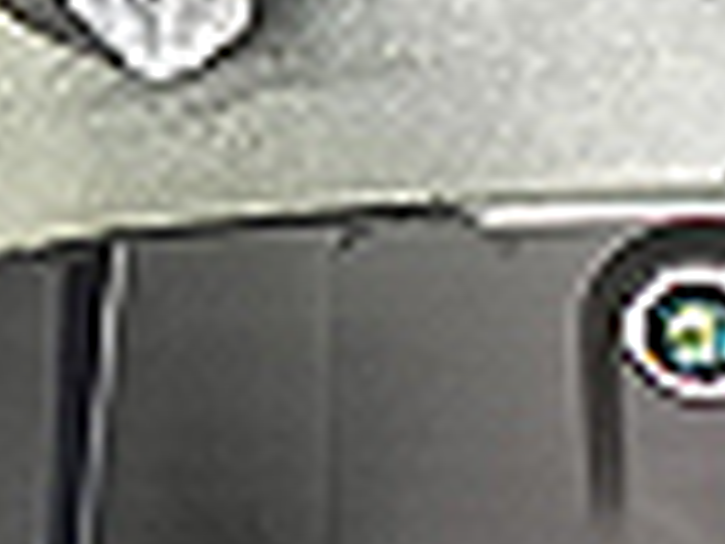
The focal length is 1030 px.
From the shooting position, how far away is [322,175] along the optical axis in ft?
2.760

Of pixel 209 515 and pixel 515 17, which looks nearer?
pixel 209 515

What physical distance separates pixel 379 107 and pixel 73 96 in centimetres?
31.7

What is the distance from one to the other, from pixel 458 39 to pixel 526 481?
409 mm

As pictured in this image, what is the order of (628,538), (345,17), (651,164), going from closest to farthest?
(628,538)
(651,164)
(345,17)

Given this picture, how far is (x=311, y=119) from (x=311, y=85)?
0.093ft

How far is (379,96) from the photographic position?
2.698ft

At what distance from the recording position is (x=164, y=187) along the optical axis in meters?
0.905

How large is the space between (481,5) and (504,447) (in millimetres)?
408

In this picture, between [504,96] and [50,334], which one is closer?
[50,334]

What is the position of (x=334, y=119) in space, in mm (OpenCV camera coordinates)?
(-24, -125, 837)

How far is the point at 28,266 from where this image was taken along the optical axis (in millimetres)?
647

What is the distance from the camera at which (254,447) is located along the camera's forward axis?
59.2 cm

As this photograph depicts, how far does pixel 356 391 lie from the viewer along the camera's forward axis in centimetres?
52.9

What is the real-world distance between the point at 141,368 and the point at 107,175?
0.342 m

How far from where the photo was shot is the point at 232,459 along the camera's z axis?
59.9 centimetres

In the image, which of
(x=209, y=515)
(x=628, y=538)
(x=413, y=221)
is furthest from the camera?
(x=209, y=515)

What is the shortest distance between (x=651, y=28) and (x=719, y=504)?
0.394 metres

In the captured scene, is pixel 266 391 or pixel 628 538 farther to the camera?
pixel 266 391

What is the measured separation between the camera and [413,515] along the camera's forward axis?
1.675 feet

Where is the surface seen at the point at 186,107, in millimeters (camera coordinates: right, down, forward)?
(-155, -147, 893)

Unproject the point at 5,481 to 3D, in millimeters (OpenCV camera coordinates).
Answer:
(-226, 134, 629)

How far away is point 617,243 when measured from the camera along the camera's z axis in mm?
481
